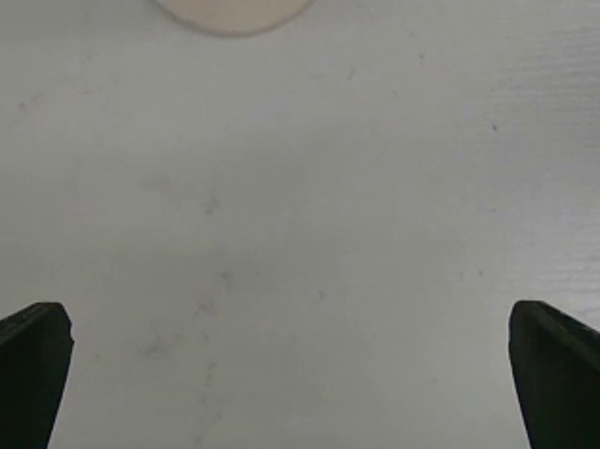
What's the depth of point (341,411) in this frame in cm? 35.5 cm.
From this vantage point, how far off is point (597,162) in cm? 30.4 cm.
How far away does point (524,208) sit from the point where this was shot in cm? 31.4 cm.
Estimate the distance from the camera to point (402,292). [cm] 33.3 cm.
Tell me the distance between the camera and point (54,145). [cm] 34.0 cm.
